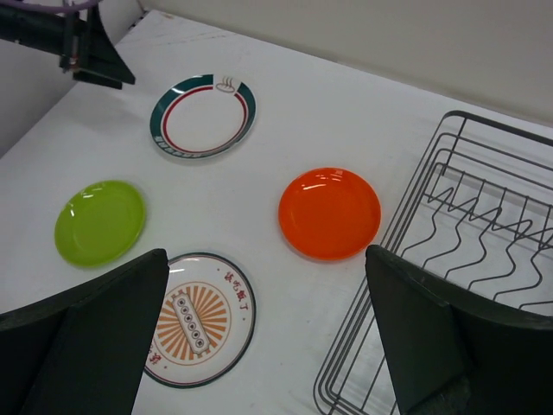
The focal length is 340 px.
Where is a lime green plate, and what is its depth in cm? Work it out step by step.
Location: (100, 222)
Edge pixels: (65, 258), (135, 188)
Span in pixels = sqrt((135 - 65)^2 + (258 - 188)^2) = 99 px
Actual span ≈ 15.2 cm
Depth = focal length * actual span / span in pixels = 340 * 15.2 / 99 = 52.2 cm
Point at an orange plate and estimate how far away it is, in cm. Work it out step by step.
Location: (329, 209)
Edge pixels: (278, 213), (380, 213)
Span in pixels = 380 - 278 = 102 px
Actual span ≈ 15.1 cm
Depth = focal length * actual span / span in pixels = 340 * 15.1 / 102 = 50.3 cm
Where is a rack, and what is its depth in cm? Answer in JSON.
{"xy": [473, 218], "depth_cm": 49.6}
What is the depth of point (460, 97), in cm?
59.5
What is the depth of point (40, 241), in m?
0.557
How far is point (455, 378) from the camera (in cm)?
7.2
